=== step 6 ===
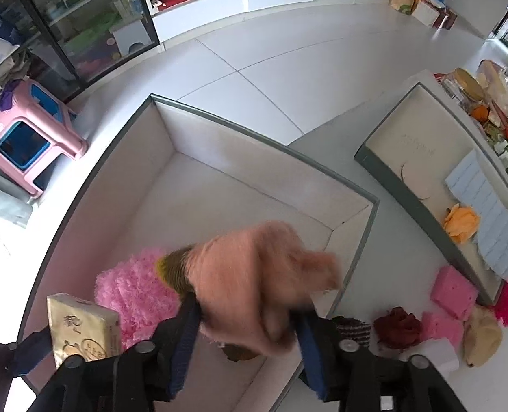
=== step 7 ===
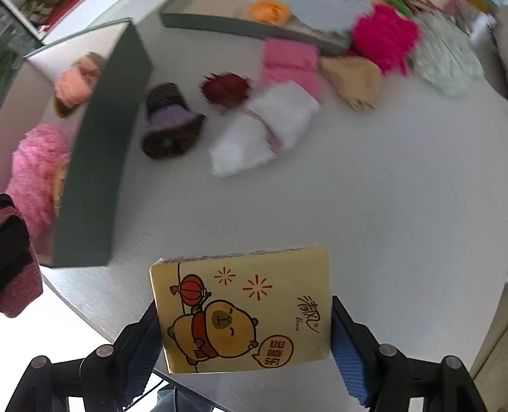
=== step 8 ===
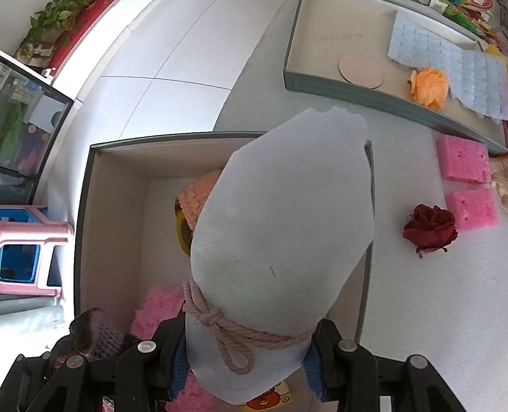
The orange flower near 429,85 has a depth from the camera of 194 millimeters.
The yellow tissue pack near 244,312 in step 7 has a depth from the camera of 93 millimeters.
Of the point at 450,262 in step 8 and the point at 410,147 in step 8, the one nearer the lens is the point at 450,262 in step 8.
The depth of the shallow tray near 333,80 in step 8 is 203 millimeters.
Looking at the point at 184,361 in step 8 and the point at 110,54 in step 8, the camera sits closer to the point at 184,361 in step 8.
